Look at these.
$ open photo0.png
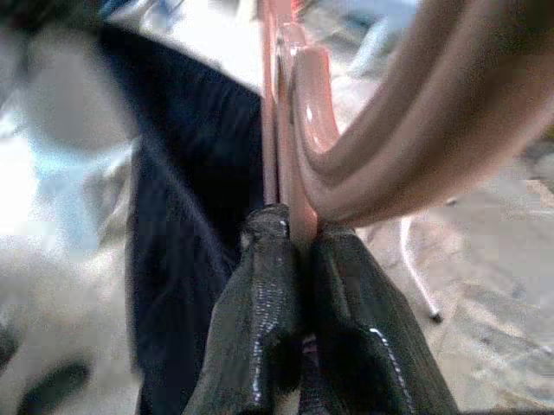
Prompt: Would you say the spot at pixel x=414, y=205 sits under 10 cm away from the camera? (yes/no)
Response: Yes.

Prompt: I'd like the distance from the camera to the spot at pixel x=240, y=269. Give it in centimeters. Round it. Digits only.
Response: 7

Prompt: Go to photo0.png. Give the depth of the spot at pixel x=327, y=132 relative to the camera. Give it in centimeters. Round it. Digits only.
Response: 7

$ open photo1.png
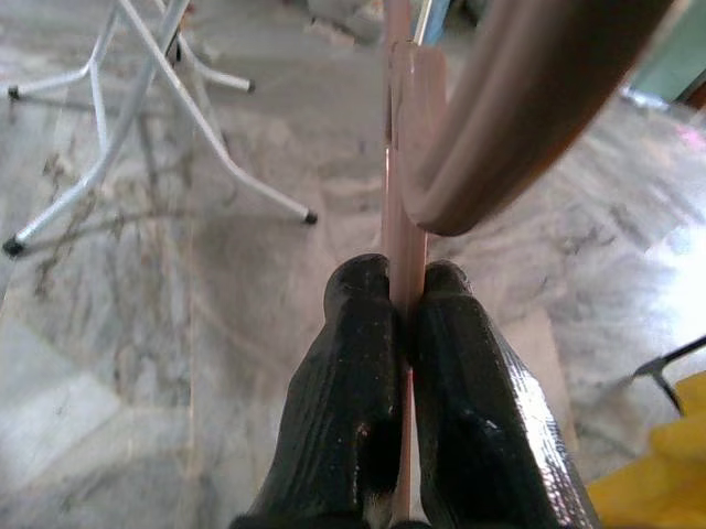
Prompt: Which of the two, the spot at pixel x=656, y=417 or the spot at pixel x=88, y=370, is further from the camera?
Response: spot at pixel x=656, y=417

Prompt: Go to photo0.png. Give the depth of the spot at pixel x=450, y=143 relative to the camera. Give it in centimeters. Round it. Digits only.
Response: 5

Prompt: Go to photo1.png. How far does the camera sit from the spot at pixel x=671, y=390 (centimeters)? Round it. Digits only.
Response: 101

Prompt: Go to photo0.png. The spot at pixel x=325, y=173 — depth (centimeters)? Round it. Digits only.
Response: 7

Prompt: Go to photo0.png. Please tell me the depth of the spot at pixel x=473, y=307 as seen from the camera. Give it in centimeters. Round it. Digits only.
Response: 106

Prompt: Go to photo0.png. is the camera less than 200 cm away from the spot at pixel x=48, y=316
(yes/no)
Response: Yes.

